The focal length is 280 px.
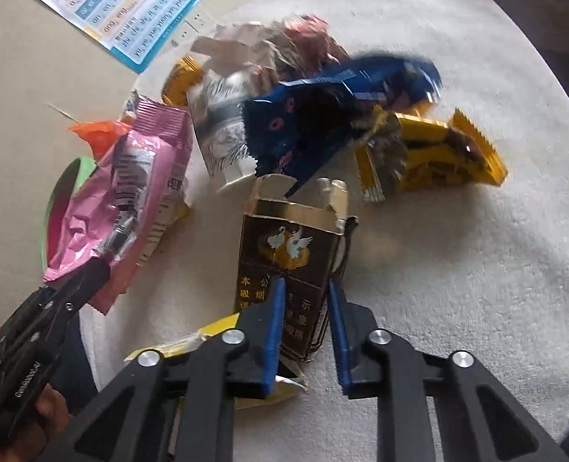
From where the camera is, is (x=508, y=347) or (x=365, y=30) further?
(x=365, y=30)

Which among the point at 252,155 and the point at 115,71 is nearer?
the point at 252,155

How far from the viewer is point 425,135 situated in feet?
0.34

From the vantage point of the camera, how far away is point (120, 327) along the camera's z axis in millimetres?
232

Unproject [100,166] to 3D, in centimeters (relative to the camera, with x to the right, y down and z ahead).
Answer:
(-12.5, -4.1, 15.1)

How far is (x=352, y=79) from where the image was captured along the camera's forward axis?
0.356ft

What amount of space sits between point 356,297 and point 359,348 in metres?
0.06

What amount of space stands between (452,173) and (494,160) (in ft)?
0.08

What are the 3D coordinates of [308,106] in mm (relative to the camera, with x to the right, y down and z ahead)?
(11, -57, 115)

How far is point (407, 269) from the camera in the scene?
0.13 m

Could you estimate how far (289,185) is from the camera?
132mm

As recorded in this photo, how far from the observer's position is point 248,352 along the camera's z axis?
7.6 centimetres

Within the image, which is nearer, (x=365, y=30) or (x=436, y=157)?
(x=436, y=157)

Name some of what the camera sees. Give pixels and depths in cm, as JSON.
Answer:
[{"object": "blue wrapper", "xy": [330, 105], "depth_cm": 11.5}, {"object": "dark brown carton", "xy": [290, 257], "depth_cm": 12.5}]

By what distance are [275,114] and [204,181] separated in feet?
0.40

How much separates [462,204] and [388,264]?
0.167 feet

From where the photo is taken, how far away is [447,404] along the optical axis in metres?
0.06

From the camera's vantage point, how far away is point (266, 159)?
0.13 m
